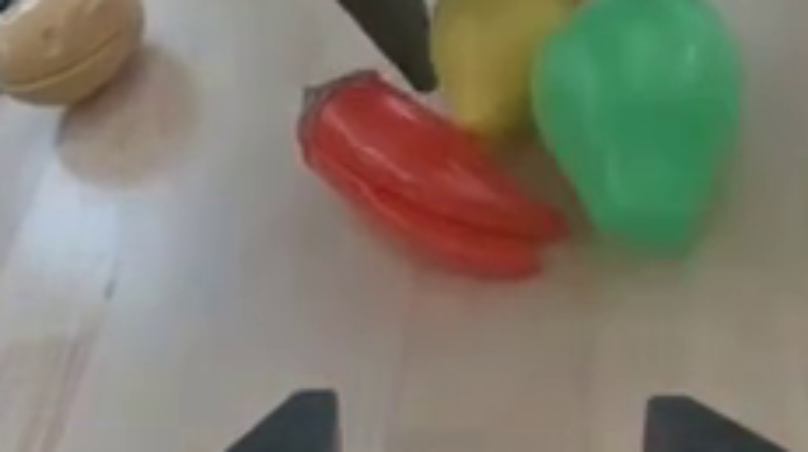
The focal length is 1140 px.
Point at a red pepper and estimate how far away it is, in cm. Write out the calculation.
Pixel: (376, 134)
Edges: (306, 105), (555, 207)
Apparent span = sqrt((555 - 306)^2 + (207 - 105)^2) = 269 px
Real span: about 7.2 cm
Distance = focal length * real span / apparent span = 1140 * 7.2 / 269 = 30.5 cm
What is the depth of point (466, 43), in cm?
29.0
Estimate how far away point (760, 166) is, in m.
0.27
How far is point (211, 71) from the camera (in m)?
0.39
